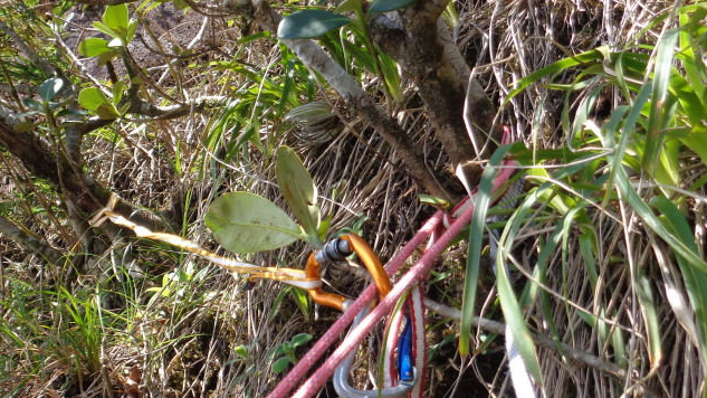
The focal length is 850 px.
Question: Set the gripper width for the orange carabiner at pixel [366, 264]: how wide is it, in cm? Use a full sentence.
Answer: The width across the orange carabiner at pixel [366, 264] works out to 6.2 cm.

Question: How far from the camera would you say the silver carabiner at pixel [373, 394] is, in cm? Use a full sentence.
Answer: The silver carabiner at pixel [373, 394] sits 61.7 cm from the camera.

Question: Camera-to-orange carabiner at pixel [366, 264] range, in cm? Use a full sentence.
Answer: The distance from the camera to the orange carabiner at pixel [366, 264] is 65.1 cm.

